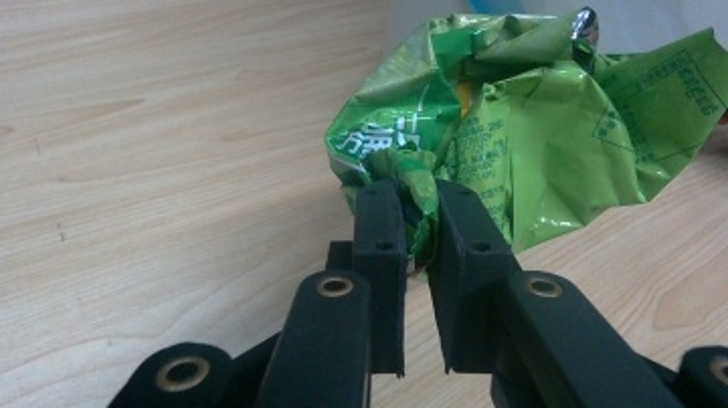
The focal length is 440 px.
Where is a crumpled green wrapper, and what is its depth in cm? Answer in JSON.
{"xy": [518, 126], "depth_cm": 12.2}
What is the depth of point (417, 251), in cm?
9.7
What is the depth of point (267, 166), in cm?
26.9
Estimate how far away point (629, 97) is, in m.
0.13
